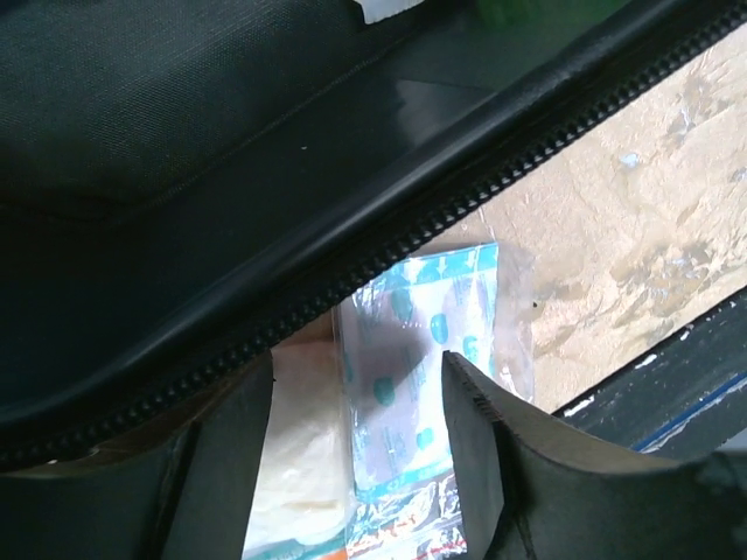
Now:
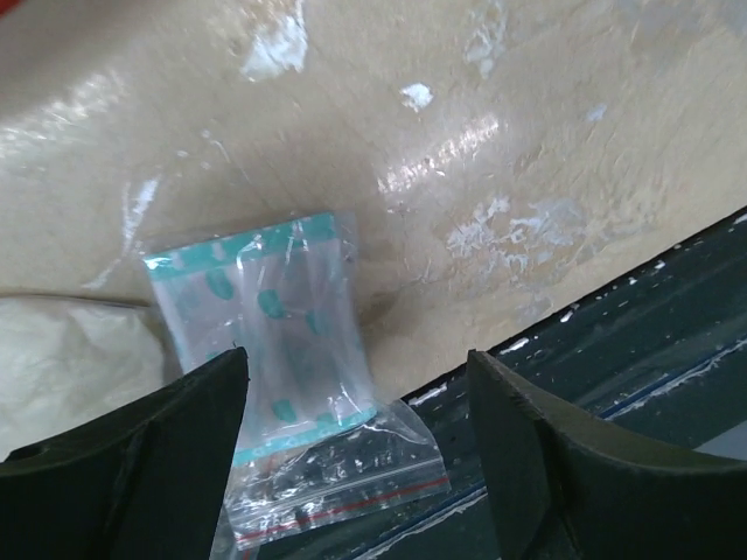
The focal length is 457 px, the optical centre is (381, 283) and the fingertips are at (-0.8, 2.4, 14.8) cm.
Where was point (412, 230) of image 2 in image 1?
[598, 273]
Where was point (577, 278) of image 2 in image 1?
[695, 304]
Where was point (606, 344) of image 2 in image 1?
[704, 355]
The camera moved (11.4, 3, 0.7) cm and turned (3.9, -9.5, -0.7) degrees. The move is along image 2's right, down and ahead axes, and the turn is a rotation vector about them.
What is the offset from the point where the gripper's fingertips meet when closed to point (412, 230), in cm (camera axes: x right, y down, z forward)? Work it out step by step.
Same point in image 1: (598, 273)
Lens distortion: small
Without the rotation = (598, 273) rotated by (-3.9, 9.5, 0.7) degrees = (700, 308)
Shift in x = 700 - 412 = 288 px
Pixels from centre = 700 - 381 = 319 px
Depth = (focal length * move right - pixels from centre * move ahead) / shift = (457 * 11.4 - 319 * 0.7) / 288 = (5209.8 - 223.3) / 288 = 4986.5 / 288 = 17.3 cm
Right of the camera = (x - centre x) * depth / focal length = (412 - 381) * 17.3 / 457 = 1.2 cm
Down from the camera = (y - centre y) * depth / focal length = (230 - 283) * 17.3 / 457 = -2.0 cm
From the fingertips = (right, down, depth) - fingertips = (1.2, -2.0, 17.3) - (-0.8, 2.4, 14.8) = (2.0, -4.4, 2.5) cm
Between the fingers? no
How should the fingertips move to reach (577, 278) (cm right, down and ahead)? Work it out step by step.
Same point in image 1: (695, 304)
Lens distortion: small
Without the rotation = (695, 304) rotated by (-3.9, 9.5, 0.7) degrees = (824, 346)
Shift in x = 824 - 577 = 247 px
Pixels from centre = 824 - 381 = 443 px
Depth = (focal length * move right - pixels from centre * move ahead) / shift = (457 * 11.4 - 443 * 0.7) / 247 = (5209.8 - 310.1) / 247 = 4899.7 / 247 = 19.8 cm
Right of the camera = (x - centre x) * depth / focal length = (577 - 381) * 19.8 / 457 = 8.5 cm
Down from the camera = (y - centre y) * depth / focal length = (278 - 283) * 19.8 / 457 = -0.2 cm
From the fingertips = (right, down, depth) - fingertips = (8.5, -0.2, 19.8) - (-0.8, 2.4, 14.8) = (9.3, -2.6, 5.0) cm
Between the fingers? no
